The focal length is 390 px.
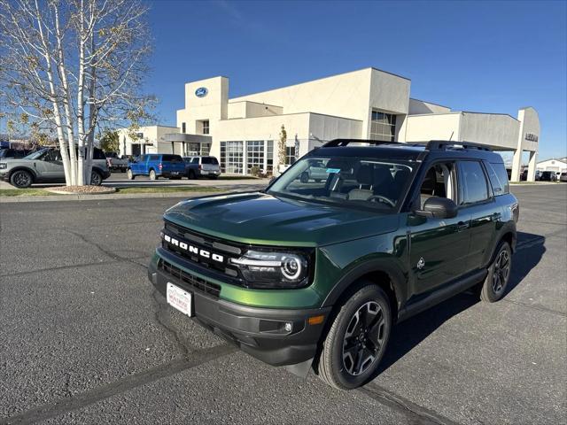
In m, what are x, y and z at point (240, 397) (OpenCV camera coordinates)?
(-0.30, 1.29, 2.72)

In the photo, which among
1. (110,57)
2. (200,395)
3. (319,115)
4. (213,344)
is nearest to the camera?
(200,395)

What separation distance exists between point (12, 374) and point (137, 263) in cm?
300

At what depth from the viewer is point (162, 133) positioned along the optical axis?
5238 cm

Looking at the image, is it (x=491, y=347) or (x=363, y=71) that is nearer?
(x=491, y=347)

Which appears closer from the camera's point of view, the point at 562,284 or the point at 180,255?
the point at 180,255

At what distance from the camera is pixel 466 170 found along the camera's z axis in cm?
426

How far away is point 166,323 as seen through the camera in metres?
3.80

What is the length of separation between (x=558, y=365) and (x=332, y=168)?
273 centimetres

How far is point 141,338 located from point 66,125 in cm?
1373

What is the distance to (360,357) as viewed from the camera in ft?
9.73

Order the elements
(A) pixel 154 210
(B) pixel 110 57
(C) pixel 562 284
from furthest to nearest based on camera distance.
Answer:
(B) pixel 110 57, (A) pixel 154 210, (C) pixel 562 284

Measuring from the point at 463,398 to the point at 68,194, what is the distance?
14290 mm

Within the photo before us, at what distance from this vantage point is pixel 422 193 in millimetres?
3820

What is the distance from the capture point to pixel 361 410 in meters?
2.68

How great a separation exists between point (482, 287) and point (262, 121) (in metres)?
34.6

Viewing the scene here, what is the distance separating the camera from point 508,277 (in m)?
5.27

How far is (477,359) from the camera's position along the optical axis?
3.50 meters

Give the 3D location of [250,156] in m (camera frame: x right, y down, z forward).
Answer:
(-3.33, -5.65, 39.41)

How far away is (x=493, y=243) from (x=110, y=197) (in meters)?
13.1

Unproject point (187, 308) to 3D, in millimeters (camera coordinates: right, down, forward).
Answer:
(-700, 700, 2861)

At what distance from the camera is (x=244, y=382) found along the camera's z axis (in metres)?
2.90

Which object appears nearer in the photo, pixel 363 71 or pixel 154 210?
pixel 154 210
